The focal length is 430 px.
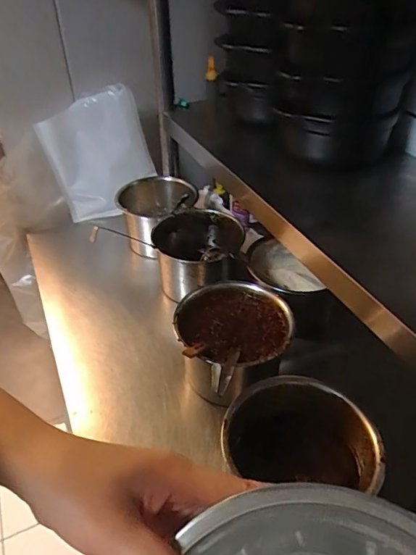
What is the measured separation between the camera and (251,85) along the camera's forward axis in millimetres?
709

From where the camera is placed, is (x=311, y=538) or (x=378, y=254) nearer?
(x=311, y=538)

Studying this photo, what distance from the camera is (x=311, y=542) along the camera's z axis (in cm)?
24.1

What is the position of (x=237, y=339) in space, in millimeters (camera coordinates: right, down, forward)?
(38, 80, 559)

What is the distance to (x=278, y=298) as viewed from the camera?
60.2 cm

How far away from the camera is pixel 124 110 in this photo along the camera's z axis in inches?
34.51

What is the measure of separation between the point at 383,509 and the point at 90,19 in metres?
0.872

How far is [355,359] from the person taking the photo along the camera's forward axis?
70.8 centimetres

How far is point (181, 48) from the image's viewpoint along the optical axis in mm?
919

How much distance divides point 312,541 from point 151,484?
0.323 ft

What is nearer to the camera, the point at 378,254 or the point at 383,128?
the point at 378,254

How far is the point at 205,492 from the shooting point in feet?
0.734

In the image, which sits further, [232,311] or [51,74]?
[51,74]

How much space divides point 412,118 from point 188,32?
1.611ft

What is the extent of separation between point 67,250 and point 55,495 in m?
0.706

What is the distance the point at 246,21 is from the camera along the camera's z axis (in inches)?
25.97

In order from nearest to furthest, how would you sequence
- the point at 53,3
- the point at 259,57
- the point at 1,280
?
the point at 259,57
the point at 53,3
the point at 1,280

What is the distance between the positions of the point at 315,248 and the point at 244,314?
0.154m

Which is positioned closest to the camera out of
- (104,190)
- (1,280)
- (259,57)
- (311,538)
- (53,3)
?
(311,538)

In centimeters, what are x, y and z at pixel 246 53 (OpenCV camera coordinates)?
(6.4, -37.0, 71.5)

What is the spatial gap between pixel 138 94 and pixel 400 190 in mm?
537

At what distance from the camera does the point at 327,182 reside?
0.611 meters

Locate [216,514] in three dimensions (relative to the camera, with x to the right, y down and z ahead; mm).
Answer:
(4, 120, 218)
